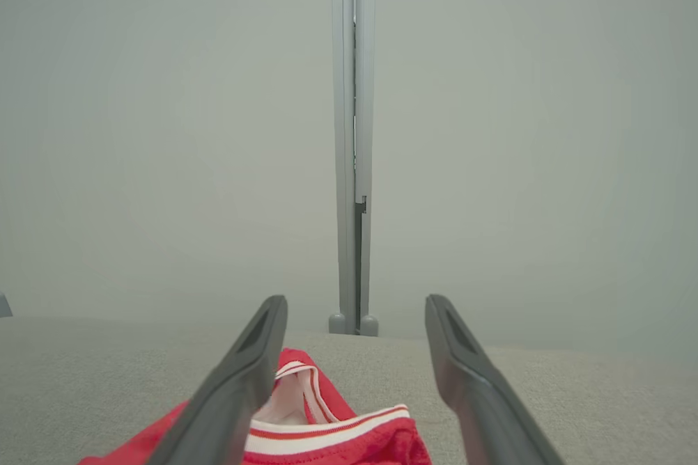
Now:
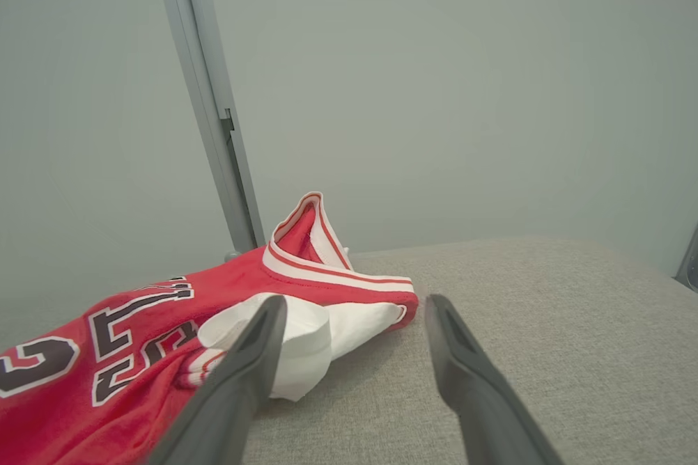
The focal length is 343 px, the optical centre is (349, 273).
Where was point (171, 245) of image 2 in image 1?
[287, 299]
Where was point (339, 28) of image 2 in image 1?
[474, 144]
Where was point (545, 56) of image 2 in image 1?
[670, 184]
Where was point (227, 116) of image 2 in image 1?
[362, 201]
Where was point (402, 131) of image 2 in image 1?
[517, 233]
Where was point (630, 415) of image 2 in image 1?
out of view
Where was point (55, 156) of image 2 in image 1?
[218, 214]
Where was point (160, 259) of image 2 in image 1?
hidden
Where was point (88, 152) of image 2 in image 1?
[243, 214]
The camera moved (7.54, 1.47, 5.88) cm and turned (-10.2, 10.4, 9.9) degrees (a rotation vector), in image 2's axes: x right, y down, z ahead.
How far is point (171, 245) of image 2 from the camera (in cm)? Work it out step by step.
Same point in image 1: (287, 299)
Lens distortion: small
With the camera's turn undone = (287, 299) rotated by (10.2, -10.4, -9.9) degrees = (220, 254)
Disparity in x = 220 - 171 = 49 px
Pixels from centre = 220 - 349 = -129 px
Depth = (focal length · move right - pixels from centre · move ahead) / disparity = (343 · 7.54 - (-129) · 5.88) / 49 = (2586.22 - (-758.52)) / 49 = 3344.74 / 49 = 68.3 cm
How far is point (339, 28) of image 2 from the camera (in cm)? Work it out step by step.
Same point in image 1: (474, 144)
Lens distortion: small
With the camera's turn undone = (474, 144) rotated by (10.2, -10.4, -9.9) degrees = (385, 60)
Disparity in x = 385 - 339 = 46 px
Pixels from centre = 385 - 349 = 36 px
Depth = (focal length · move right - pixels from centre · move ahead) / disparity = (343 · 7.54 - 36 · 5.88) / 46 = (2586.22 - 211.68) / 46 = 2374.54 / 46 = 51.6 cm
